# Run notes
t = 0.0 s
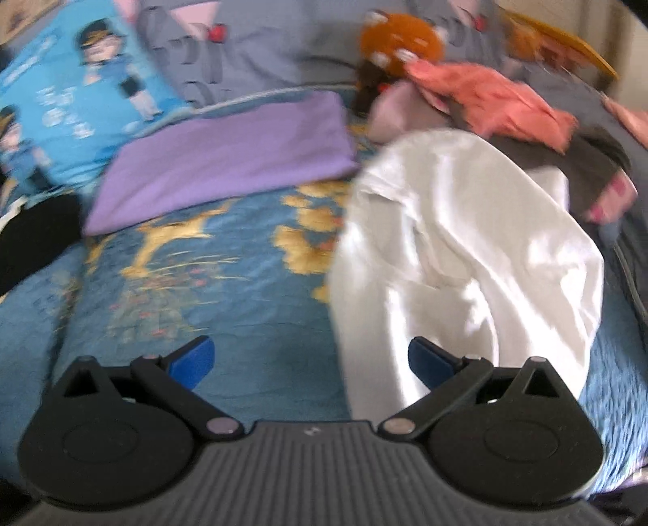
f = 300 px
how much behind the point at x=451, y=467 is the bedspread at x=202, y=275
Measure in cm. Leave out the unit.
24.7
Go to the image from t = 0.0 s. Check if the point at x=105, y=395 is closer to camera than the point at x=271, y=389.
Yes
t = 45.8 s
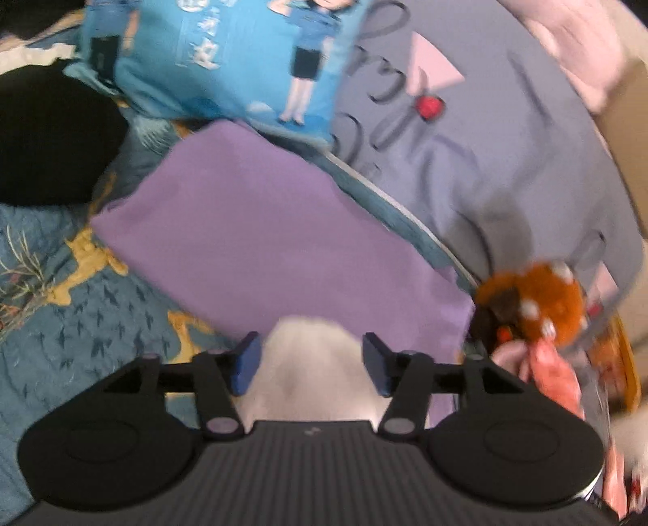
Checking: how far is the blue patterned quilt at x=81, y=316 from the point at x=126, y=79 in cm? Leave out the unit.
25.7
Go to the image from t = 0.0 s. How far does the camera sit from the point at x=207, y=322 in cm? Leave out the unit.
25.9
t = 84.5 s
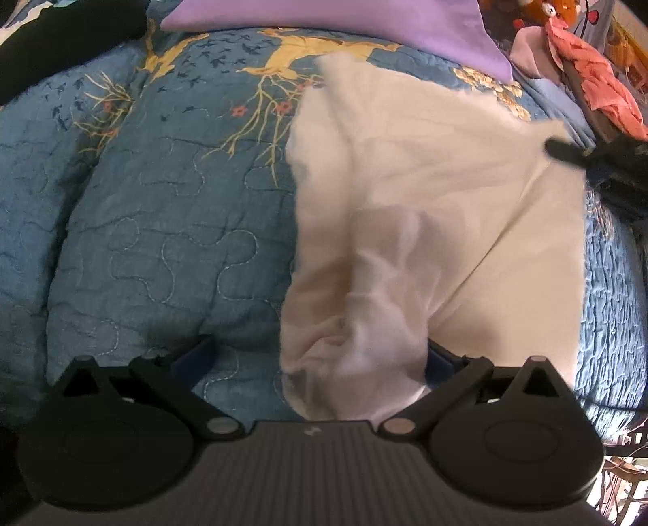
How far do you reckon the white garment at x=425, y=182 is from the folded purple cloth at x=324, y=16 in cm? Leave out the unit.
22.1
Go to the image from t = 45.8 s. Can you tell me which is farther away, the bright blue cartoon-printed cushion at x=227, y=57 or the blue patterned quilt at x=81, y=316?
bright blue cartoon-printed cushion
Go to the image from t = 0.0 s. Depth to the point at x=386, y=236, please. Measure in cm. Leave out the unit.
28.0
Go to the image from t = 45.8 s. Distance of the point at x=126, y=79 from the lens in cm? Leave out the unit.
24.1
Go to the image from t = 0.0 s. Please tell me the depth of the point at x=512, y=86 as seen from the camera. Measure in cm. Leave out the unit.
32.1
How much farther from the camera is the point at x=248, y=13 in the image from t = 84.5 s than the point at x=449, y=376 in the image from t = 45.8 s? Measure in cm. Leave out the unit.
12.2
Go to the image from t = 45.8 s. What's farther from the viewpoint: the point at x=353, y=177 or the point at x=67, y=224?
point at x=353, y=177
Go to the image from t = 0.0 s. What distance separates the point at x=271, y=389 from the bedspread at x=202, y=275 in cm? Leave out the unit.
13.7
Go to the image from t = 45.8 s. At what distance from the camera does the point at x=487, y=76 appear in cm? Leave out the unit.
34.2
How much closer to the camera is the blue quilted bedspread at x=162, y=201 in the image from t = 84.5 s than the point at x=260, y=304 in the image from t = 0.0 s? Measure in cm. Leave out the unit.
10.9
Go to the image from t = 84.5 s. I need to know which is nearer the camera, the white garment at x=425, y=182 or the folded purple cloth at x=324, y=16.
white garment
